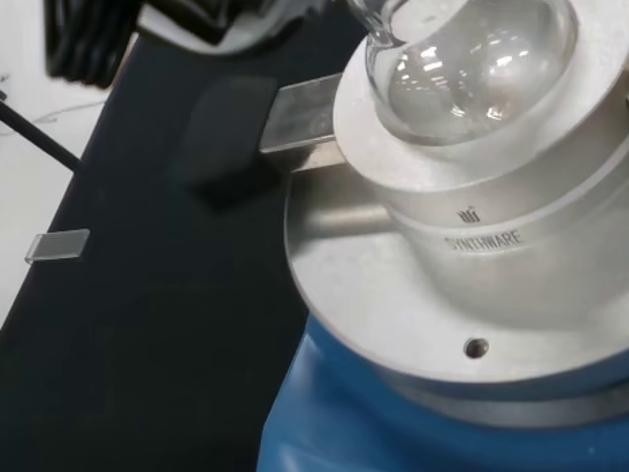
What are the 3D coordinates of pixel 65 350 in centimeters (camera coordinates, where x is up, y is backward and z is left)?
(-5.8, -42.0, 12.6)

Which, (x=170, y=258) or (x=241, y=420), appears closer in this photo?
(x=241, y=420)

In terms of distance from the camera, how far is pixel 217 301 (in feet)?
1.254

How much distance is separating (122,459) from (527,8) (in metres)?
0.273

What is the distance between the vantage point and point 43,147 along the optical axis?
1.159 meters

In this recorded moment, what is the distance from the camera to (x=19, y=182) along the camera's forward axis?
7.327 ft

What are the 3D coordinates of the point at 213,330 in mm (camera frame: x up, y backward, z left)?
(-43, -374, 46)

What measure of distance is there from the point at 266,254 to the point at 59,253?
15.3 centimetres

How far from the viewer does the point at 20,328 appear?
451mm

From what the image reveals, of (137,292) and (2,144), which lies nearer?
(137,292)

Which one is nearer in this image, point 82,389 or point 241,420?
point 241,420

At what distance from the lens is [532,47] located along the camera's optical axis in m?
0.160

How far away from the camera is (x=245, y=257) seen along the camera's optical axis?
0.389 m

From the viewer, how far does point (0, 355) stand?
0.448 meters

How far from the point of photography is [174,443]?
348mm

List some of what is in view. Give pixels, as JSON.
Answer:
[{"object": "small clear round flask", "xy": [472, 43]}]

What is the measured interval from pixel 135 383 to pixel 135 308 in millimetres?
44

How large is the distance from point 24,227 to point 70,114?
1.172 ft
